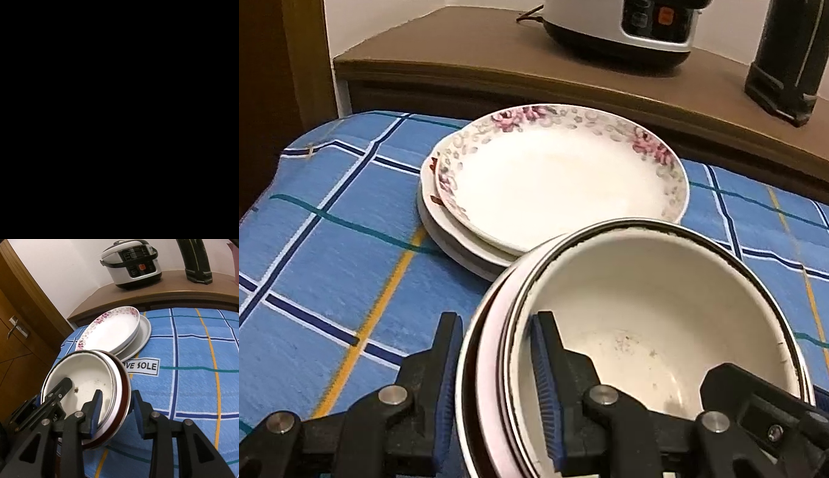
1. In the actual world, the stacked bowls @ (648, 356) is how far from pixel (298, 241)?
0.23 metres
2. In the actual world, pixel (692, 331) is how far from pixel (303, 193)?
0.28 metres
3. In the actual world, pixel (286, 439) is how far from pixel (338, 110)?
0.46 metres
